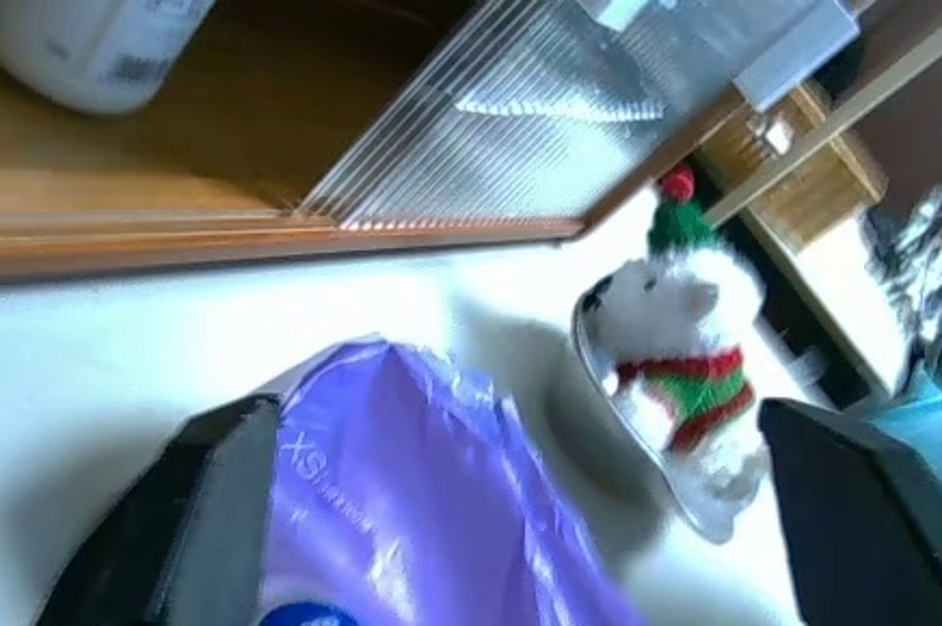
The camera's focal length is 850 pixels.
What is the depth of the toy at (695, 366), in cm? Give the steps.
True size ≈ 12.8 cm
Opposite edges: (648, 235), (742, 493)
Size in pixels = √((742 − 648)² + (493 − 235)²) = 275 px
Depth = focal length × true size ÷ size in pixels = 850 × 12.8 ÷ 275 = 39.6 cm
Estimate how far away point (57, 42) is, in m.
0.224
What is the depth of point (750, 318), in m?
0.376
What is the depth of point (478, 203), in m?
0.378
